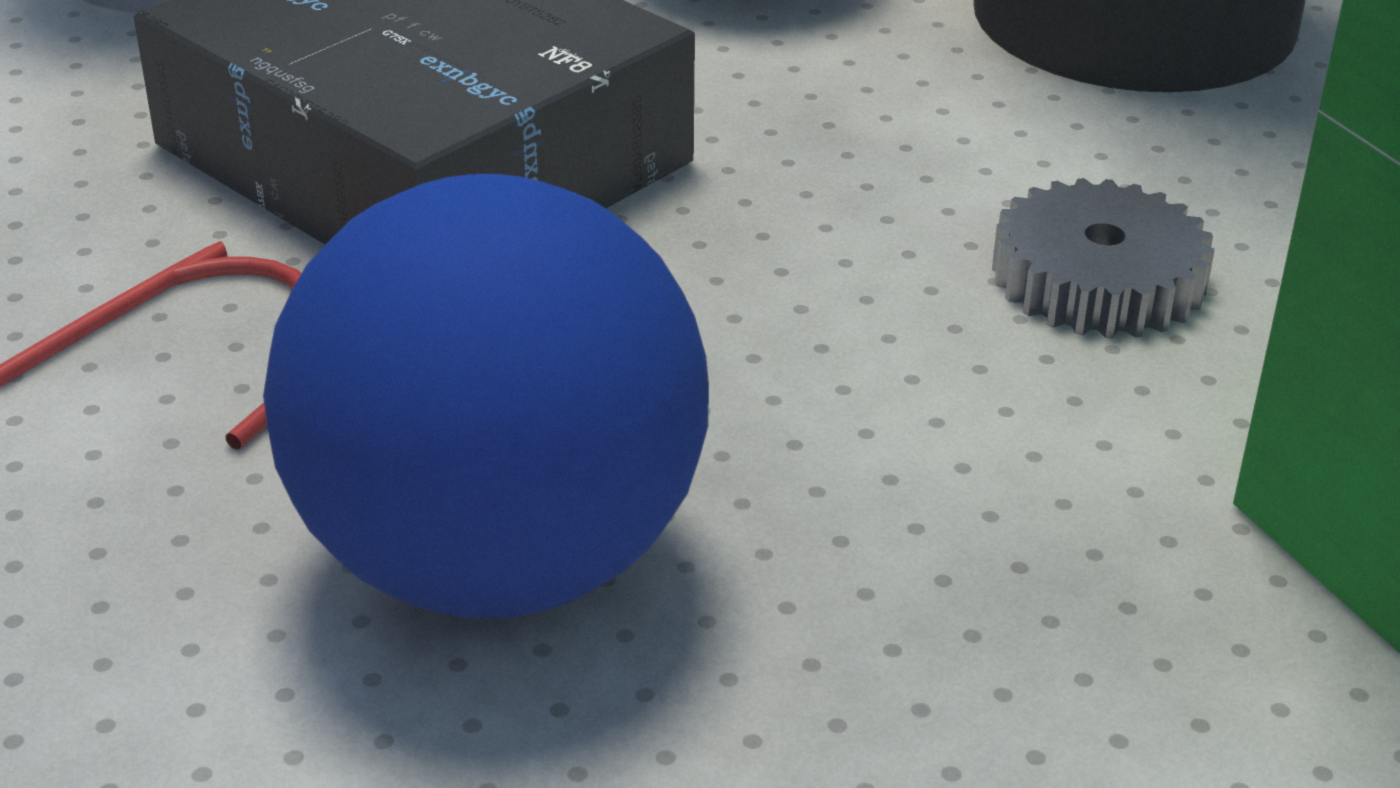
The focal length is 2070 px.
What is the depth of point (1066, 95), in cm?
45.8
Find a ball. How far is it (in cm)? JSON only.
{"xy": [486, 396], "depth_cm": 28.0}
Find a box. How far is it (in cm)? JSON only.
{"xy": [416, 97], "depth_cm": 39.0}
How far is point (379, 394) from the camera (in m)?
0.281
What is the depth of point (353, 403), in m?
0.283
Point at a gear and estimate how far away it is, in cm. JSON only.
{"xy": [1102, 257], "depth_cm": 38.8}
